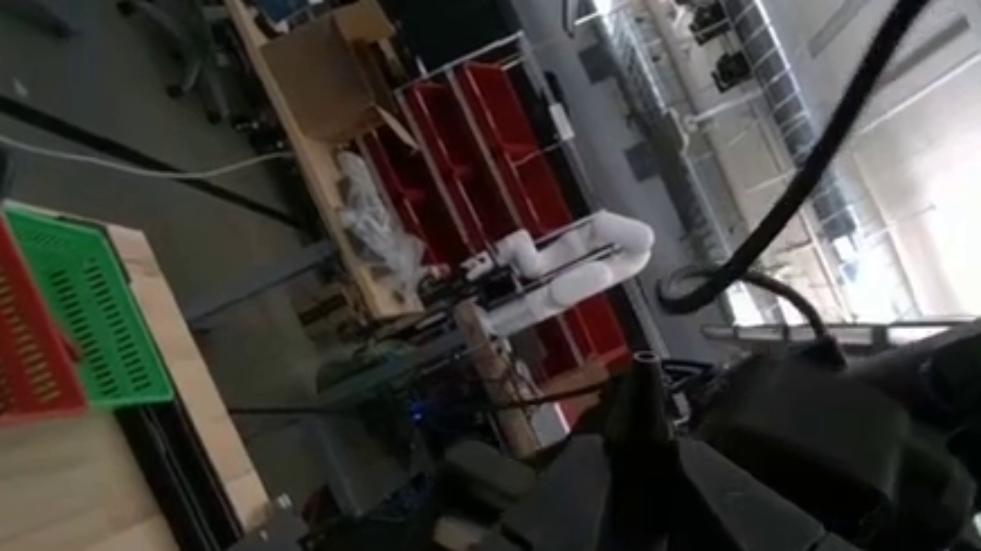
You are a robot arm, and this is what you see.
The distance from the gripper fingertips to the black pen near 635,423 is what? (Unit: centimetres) It's 1.2 cm.
